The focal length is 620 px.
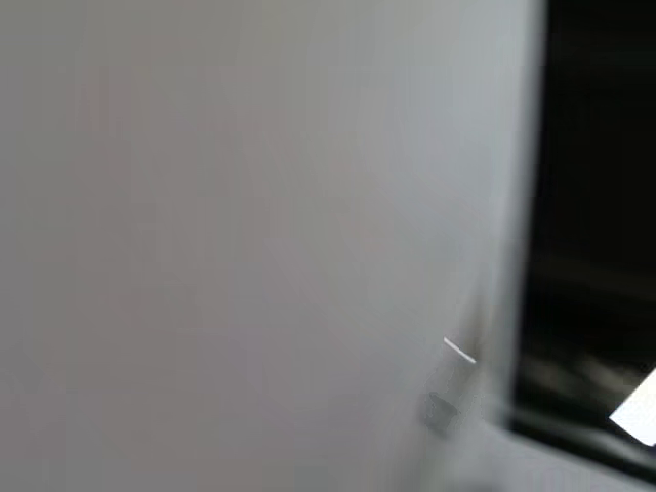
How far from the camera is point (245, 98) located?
14.46 inches

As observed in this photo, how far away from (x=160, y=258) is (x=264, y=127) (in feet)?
0.360

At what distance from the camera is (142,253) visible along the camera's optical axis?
32.5 centimetres

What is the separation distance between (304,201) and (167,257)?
14.0 centimetres

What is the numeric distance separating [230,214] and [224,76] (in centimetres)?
8.3

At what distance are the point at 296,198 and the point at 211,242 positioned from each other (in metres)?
0.093

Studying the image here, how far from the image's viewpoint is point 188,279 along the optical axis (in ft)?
1.188

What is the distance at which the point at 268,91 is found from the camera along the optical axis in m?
0.384

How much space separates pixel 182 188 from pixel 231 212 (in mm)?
48

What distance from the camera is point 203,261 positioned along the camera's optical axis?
14.60 inches

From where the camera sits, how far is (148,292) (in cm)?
33.7

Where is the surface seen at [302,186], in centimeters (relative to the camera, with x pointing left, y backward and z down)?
(1.3, -44.8, -4.5)

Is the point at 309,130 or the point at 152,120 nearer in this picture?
the point at 152,120

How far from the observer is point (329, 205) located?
1.610ft

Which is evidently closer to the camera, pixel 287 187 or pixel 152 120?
pixel 152 120

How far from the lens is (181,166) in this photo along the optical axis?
33.4 centimetres

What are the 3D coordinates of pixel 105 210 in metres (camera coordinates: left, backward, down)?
(0.102, -0.297, -0.018)

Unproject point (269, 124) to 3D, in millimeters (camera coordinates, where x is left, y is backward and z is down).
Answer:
(33, -393, -78)

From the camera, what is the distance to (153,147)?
1.027 ft
